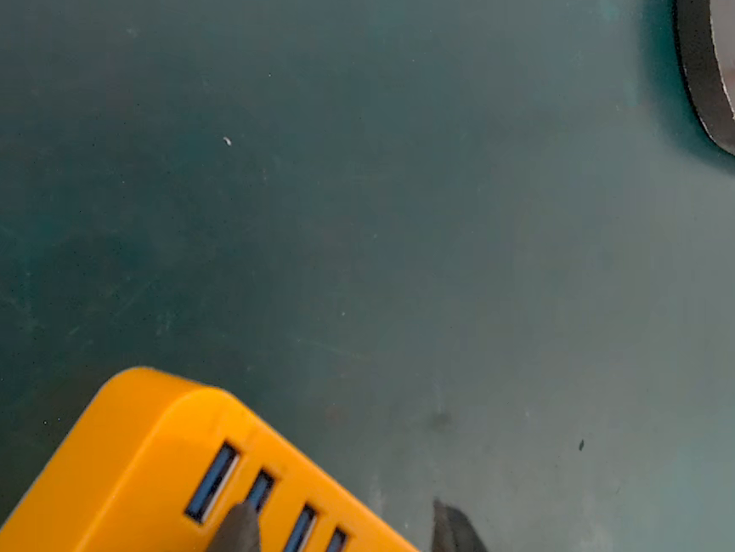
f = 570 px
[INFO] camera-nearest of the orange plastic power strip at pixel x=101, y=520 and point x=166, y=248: the orange plastic power strip at pixel x=101, y=520
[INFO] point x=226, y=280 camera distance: 12.9 cm
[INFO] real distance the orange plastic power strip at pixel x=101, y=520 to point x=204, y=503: 1.5 cm
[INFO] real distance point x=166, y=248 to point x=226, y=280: 1.6 cm
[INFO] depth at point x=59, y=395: 10.5 cm
